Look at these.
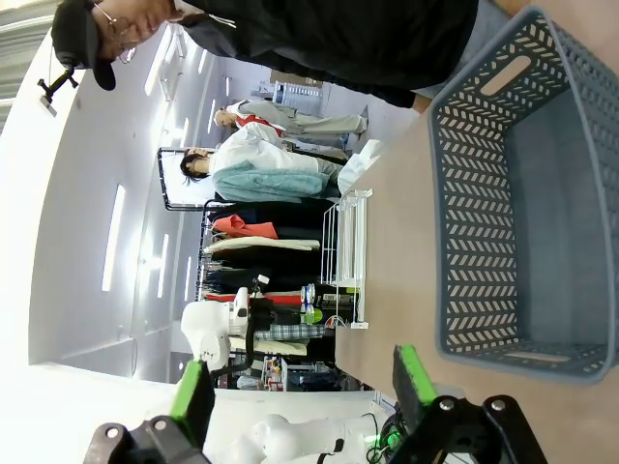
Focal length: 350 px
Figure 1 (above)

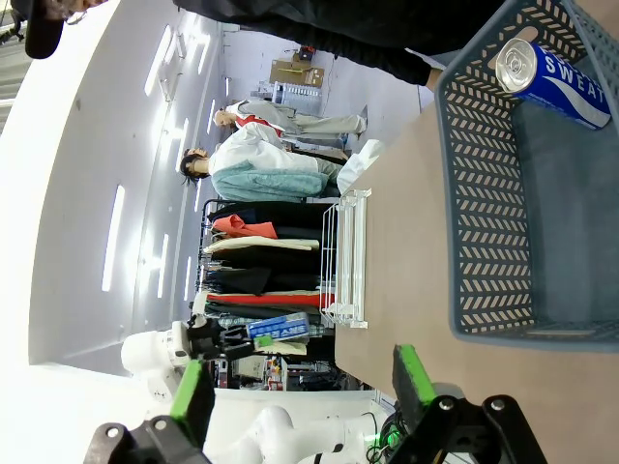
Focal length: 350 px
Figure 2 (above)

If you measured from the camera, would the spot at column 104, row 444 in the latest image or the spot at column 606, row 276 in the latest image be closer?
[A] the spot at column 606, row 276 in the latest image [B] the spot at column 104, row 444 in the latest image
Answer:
[B] the spot at column 104, row 444 in the latest image
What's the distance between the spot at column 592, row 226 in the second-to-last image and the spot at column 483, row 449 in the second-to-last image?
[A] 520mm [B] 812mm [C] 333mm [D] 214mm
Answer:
[C] 333mm
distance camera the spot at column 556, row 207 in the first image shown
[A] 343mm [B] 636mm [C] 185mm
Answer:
[A] 343mm
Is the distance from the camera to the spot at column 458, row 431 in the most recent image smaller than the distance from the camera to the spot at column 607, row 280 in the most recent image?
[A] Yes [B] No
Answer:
[A] Yes
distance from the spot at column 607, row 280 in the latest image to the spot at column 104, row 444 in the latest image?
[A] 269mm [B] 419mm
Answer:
[B] 419mm
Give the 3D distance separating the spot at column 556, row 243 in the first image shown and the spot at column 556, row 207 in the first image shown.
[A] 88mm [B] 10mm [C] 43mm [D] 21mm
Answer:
[C] 43mm
